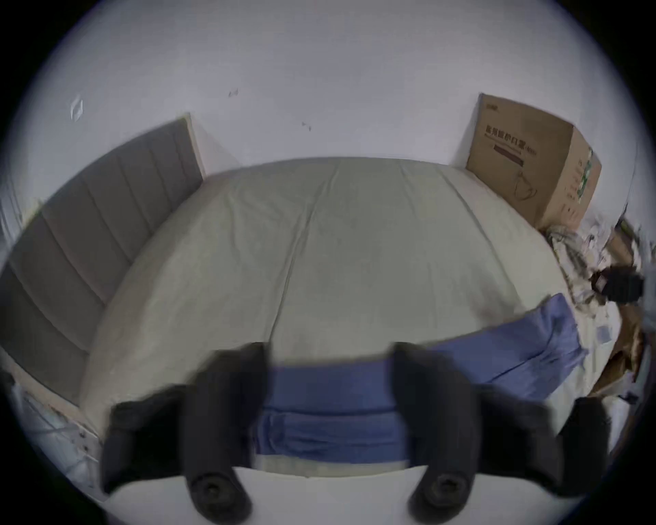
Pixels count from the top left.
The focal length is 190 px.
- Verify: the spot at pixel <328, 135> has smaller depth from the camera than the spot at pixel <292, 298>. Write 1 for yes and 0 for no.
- 0
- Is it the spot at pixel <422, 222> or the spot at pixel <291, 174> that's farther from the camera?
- the spot at pixel <291, 174>
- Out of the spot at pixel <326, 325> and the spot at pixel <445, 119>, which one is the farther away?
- the spot at pixel <445, 119>
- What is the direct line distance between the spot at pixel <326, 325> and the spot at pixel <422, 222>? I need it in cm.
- 36.6 cm
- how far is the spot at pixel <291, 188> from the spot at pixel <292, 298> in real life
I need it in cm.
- 43.2 cm
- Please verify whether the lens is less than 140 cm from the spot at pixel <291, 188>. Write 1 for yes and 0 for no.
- 1
